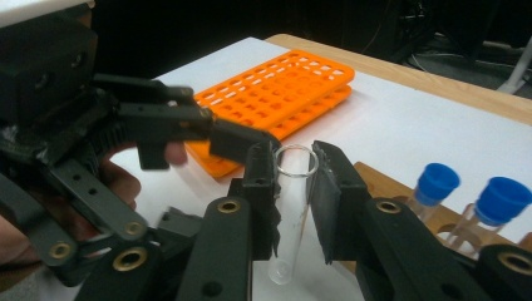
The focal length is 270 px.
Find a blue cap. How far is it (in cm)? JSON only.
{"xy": [505, 198], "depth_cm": 11.6}
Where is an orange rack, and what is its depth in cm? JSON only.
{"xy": [277, 95], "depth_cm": 34.5}
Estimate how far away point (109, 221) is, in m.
0.098
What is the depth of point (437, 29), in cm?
185.9
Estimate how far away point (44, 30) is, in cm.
12.0
